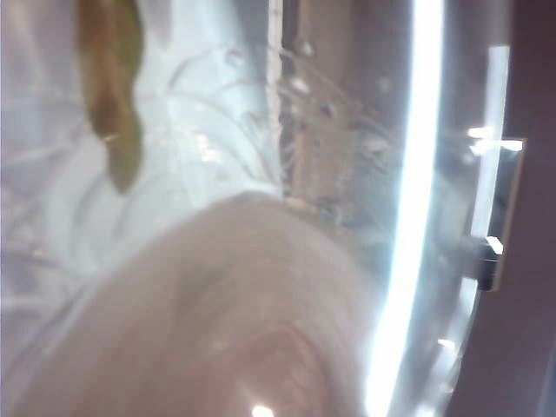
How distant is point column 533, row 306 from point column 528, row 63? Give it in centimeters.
29.7 cm
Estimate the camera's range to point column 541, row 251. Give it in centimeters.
49.0 cm
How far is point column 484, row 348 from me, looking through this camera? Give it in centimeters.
53.6 cm
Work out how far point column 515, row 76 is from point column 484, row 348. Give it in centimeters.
35.1 cm
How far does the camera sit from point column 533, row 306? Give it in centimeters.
50.5 cm
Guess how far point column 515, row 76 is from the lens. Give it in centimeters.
45.7 cm
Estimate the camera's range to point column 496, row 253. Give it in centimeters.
50.7 cm
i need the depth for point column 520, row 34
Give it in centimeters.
44.5 cm
